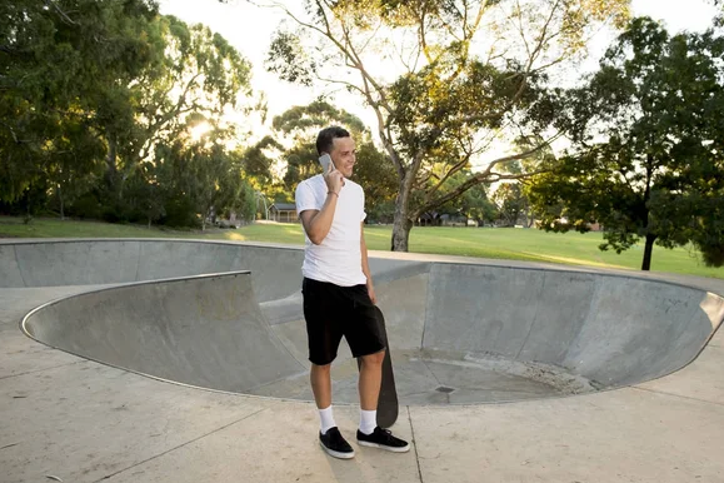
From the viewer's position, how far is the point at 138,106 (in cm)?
3284

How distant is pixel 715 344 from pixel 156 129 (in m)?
38.5

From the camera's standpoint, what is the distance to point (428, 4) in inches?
941

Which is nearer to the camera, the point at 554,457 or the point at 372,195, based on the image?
the point at 554,457

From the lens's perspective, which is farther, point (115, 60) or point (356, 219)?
point (115, 60)

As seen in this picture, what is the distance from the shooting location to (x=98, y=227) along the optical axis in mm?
28157

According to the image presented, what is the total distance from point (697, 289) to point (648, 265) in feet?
49.9

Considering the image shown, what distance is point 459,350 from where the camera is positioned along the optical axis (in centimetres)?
976

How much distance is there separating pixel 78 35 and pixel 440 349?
599 inches

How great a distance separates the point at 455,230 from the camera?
6868 centimetres

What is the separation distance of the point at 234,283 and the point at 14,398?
203 inches

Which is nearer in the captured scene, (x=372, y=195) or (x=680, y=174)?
(x=680, y=174)

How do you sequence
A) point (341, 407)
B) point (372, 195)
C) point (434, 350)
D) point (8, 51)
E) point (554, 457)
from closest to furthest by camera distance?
point (554, 457) → point (341, 407) → point (434, 350) → point (8, 51) → point (372, 195)

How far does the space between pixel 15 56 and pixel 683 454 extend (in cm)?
1926

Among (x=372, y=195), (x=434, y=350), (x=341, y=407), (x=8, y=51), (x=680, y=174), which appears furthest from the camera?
(x=372, y=195)

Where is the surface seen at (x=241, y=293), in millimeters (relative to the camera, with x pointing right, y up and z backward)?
(-1976, -854, -8904)

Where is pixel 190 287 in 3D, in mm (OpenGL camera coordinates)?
(-2559, -682, -8087)

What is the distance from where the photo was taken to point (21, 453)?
9.40 feet

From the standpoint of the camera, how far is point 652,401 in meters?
3.97

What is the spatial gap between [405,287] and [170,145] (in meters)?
30.5

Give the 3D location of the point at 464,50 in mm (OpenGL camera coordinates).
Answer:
(4281, 7960, -22504)

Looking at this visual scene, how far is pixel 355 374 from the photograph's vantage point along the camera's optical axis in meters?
8.46

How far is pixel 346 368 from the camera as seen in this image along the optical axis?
28.8 ft
